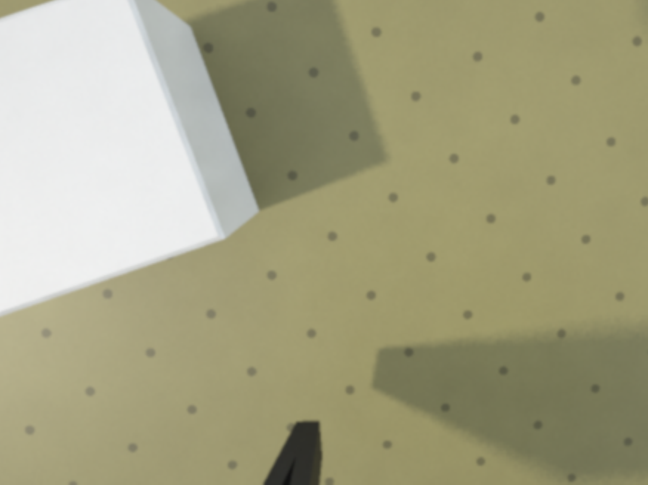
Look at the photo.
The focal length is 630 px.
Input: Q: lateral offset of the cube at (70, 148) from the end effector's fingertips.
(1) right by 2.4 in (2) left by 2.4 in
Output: (2)
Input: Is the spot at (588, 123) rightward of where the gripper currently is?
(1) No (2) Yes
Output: (2)
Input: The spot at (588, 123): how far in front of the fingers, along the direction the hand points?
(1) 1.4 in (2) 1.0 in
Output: (1)
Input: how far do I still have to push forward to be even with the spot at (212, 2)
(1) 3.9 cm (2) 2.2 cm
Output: (1)
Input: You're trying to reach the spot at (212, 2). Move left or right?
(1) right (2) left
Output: (2)
